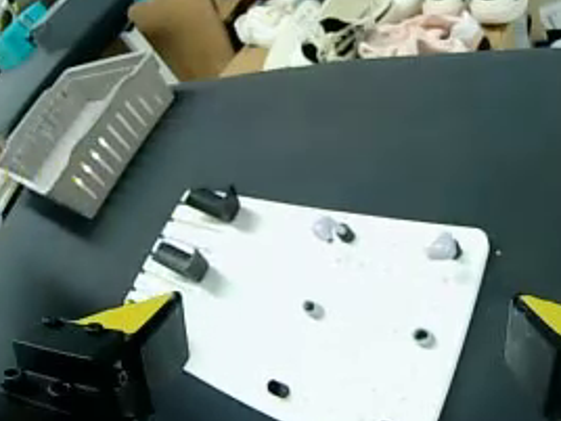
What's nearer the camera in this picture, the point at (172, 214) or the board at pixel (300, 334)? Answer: board at pixel (300, 334)
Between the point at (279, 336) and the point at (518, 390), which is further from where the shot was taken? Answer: point at (279, 336)
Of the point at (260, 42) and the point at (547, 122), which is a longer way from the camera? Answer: point at (260, 42)
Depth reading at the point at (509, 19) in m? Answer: 0.684
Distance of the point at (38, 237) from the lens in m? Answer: 0.611
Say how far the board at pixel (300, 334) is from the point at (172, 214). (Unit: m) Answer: 0.207
